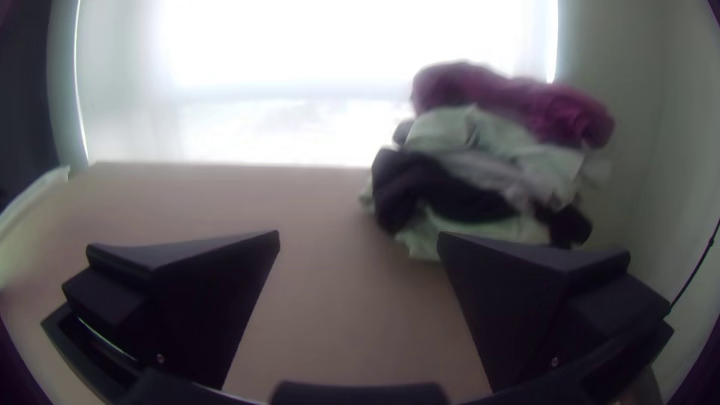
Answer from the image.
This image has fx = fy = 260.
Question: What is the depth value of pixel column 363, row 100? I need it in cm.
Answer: 57.6

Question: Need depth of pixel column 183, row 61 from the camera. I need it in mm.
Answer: 501

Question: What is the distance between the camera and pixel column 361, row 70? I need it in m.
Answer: 0.545

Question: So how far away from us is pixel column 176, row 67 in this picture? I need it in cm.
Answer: 50.5

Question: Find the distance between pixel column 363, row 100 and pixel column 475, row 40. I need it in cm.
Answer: 31.1

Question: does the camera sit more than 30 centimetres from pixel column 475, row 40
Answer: Yes.

